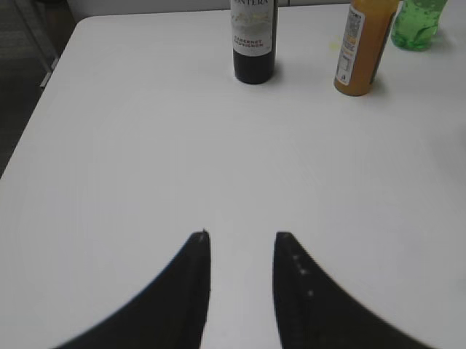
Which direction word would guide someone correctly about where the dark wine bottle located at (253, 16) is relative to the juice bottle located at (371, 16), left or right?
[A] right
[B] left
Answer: B
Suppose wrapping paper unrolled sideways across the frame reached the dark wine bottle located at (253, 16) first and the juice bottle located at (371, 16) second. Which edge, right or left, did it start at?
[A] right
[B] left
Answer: B
